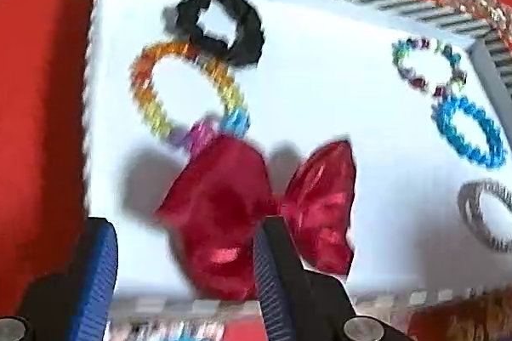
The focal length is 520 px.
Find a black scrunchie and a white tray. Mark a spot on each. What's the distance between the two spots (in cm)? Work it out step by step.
Black scrunchie: pixel (246, 50), depth ≈ 31.7 cm
White tray: pixel (326, 81), depth ≈ 33.0 cm
Gap across the image ≈ 5.6 cm
Depth gap = 33.0 - 31.7 = 1.3 cm
Distance = √(gap across the image² + depth gap²) = √(5.6² + 1.3²) = 5.7 cm
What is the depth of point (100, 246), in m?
0.113
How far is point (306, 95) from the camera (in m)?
0.317
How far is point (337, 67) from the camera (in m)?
0.342
